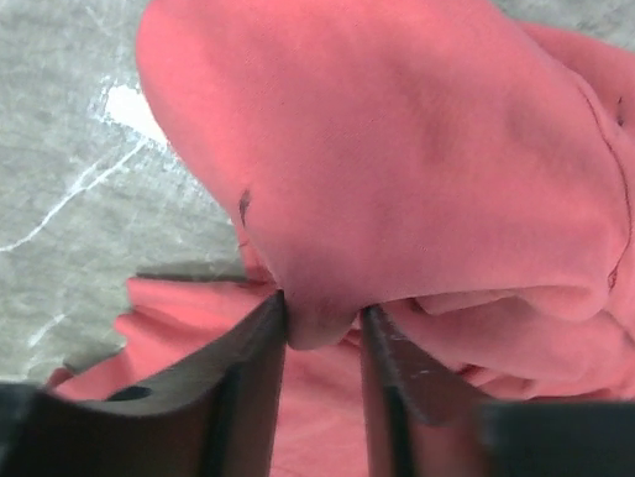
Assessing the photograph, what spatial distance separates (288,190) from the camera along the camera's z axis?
0.150 metres

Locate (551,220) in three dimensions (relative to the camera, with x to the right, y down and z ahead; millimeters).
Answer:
(85, -6, 171)

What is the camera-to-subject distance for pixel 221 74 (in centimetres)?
15.0

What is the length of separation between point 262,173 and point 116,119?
0.292 feet

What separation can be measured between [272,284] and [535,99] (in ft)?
0.440

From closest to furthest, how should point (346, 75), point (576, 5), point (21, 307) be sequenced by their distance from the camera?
1. point (346, 75)
2. point (576, 5)
3. point (21, 307)

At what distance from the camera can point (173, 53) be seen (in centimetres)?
15.0

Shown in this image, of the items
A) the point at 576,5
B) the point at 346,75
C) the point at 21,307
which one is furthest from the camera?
the point at 21,307

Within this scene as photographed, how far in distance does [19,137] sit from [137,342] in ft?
0.337

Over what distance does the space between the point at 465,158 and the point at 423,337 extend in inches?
2.87

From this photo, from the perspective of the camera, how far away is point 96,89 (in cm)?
19.8

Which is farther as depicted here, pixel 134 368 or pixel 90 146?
pixel 134 368

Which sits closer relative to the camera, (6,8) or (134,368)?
(6,8)

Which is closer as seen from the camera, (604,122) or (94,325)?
(604,122)

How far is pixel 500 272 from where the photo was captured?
0.544 feet

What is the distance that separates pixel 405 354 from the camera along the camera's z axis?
95 mm

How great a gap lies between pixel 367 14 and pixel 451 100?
1.52 inches

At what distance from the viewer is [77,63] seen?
19.4 cm

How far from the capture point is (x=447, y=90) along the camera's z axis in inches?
6.25

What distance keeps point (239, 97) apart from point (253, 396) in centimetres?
9.4

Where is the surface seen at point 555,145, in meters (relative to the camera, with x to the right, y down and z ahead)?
(0.085, -0.033, 0.168)

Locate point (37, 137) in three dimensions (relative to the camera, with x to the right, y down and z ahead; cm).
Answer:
(-11.6, -4.2, 20.5)

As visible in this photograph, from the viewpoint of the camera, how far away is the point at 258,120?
15.0cm
